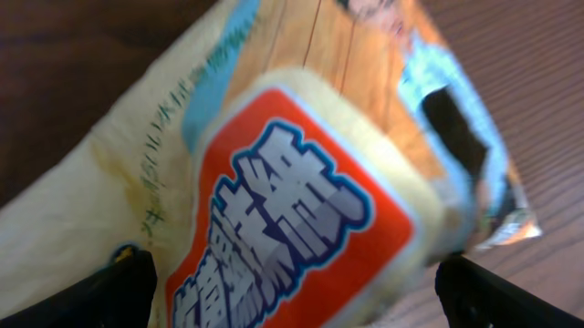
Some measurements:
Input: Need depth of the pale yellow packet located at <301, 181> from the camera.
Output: Approximately 6.3 cm.
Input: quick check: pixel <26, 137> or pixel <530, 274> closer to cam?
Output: Pixel <26, 137>.
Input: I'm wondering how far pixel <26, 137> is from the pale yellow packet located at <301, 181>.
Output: Approximately 10.3 cm.
